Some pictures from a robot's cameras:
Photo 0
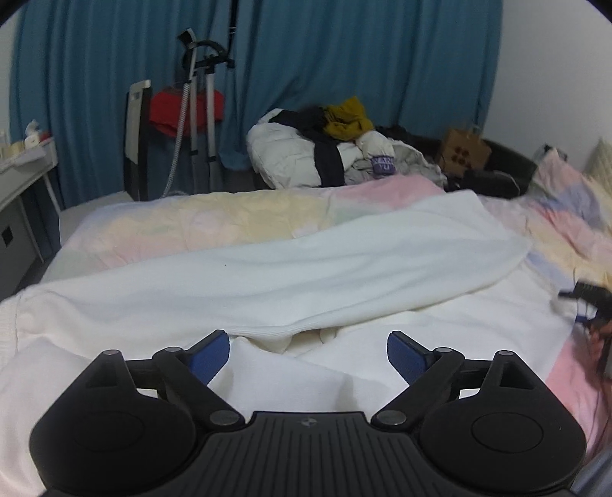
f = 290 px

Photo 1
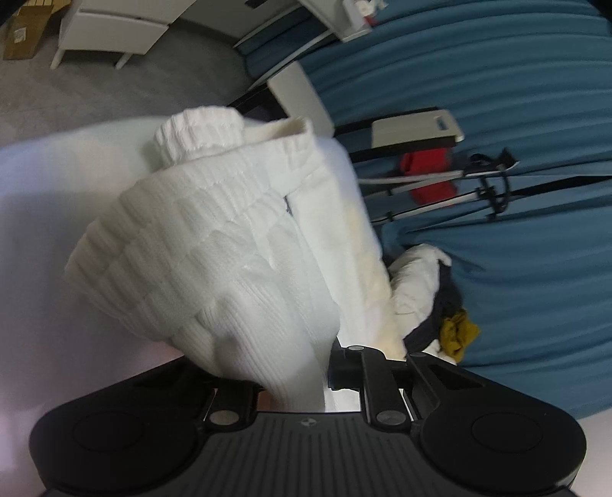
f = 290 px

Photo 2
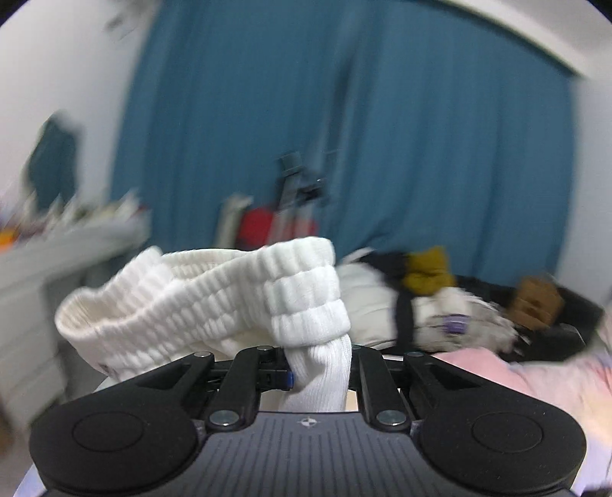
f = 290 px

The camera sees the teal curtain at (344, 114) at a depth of 138 cm.
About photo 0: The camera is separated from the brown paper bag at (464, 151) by 153 cm.
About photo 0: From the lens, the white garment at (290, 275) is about 38 cm away.
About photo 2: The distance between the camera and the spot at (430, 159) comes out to 143 cm.
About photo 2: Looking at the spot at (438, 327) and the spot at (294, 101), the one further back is the spot at (294, 101).
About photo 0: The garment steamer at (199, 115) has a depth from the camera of 122 cm.
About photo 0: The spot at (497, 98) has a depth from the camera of 152 cm.
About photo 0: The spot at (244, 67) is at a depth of 120 cm.
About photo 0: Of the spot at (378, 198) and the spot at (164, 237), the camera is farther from the spot at (378, 198).
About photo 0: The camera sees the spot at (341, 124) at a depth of 119 cm.
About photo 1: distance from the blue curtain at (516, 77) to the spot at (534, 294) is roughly 120 cm
